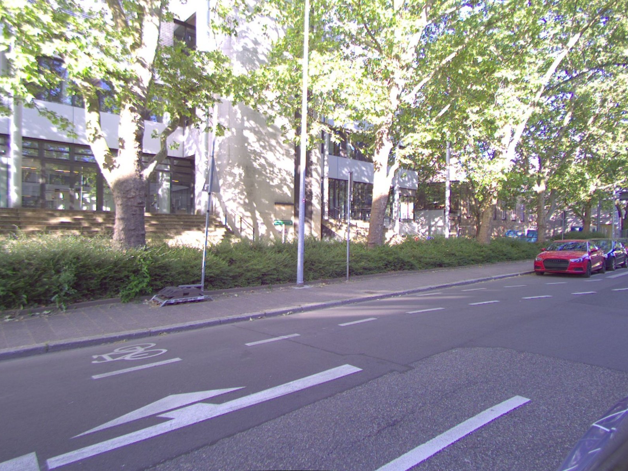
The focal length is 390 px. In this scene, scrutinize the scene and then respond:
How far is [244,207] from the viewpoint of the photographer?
62.3 feet

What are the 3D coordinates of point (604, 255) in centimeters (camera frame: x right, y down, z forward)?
(1187, 79, 1670)

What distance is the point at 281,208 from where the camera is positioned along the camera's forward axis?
67.1 feet

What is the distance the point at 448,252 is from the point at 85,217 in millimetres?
14839

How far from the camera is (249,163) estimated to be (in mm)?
19106

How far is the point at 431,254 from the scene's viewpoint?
51.7 ft

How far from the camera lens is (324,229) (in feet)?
78.0

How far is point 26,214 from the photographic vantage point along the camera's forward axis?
13.2m

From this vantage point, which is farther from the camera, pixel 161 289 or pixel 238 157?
pixel 238 157

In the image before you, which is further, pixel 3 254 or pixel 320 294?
pixel 320 294

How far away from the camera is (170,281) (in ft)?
27.5

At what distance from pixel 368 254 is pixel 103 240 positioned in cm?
826

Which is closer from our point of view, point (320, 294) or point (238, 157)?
point (320, 294)

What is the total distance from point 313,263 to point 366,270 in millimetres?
2075

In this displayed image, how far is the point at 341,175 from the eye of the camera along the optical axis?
30.6 metres

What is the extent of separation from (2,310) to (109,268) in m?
1.80

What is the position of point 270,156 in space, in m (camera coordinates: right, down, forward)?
(-2.24, -3.95, 19.94)

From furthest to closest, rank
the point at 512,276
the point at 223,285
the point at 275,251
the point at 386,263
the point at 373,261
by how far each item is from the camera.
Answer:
1. the point at 512,276
2. the point at 386,263
3. the point at 373,261
4. the point at 275,251
5. the point at 223,285

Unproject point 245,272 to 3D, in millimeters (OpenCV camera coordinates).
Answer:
(-1748, 896, 9840)

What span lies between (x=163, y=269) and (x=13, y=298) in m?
2.64

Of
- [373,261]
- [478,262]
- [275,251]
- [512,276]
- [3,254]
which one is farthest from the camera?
[478,262]

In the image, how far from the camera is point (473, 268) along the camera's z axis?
16484mm

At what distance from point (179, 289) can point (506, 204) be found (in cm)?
5156
